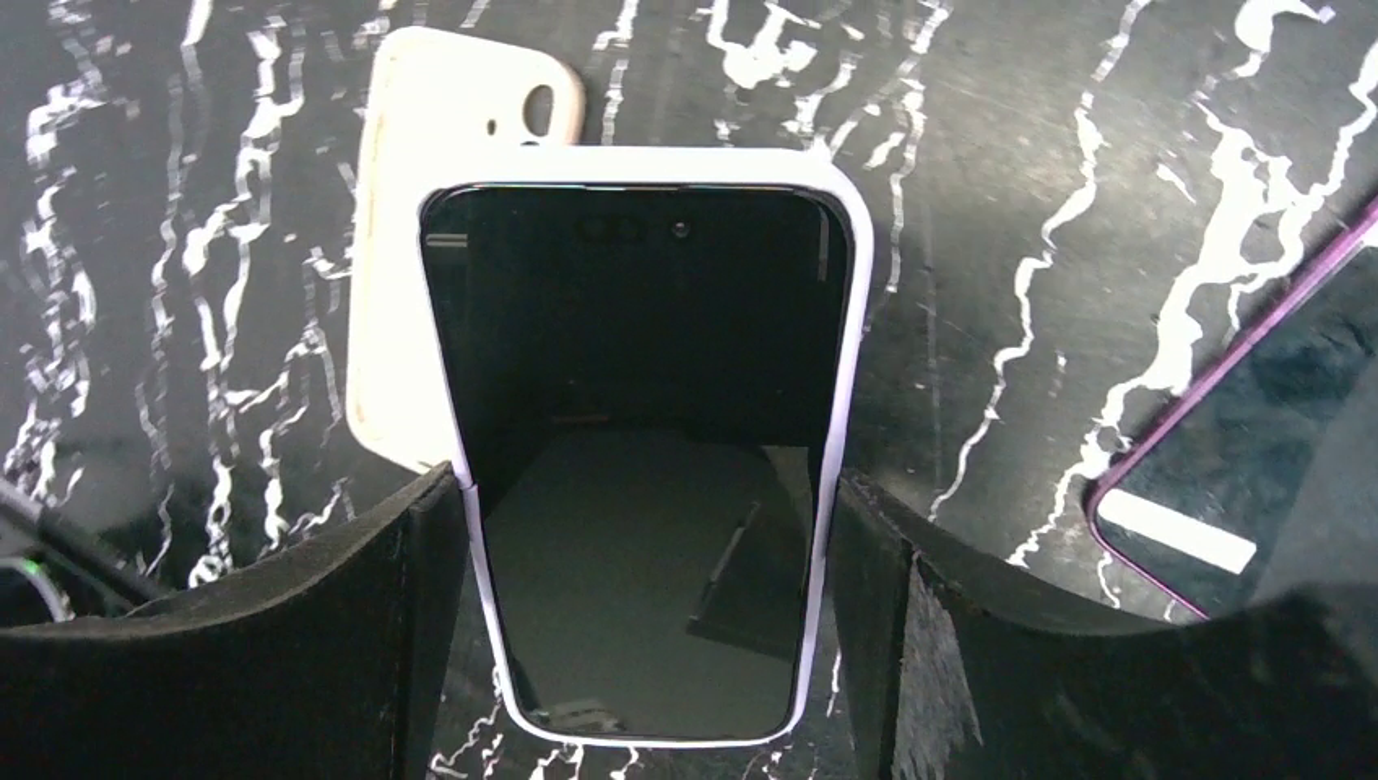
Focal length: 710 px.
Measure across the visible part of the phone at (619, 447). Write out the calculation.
Actual size ≈ 7.1 cm
Opposite edges: (459, 447), (842, 447)
Size in the image = 842 - 459 = 383 px
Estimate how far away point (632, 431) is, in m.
0.129
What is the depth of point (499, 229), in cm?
10.9
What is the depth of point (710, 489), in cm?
13.6
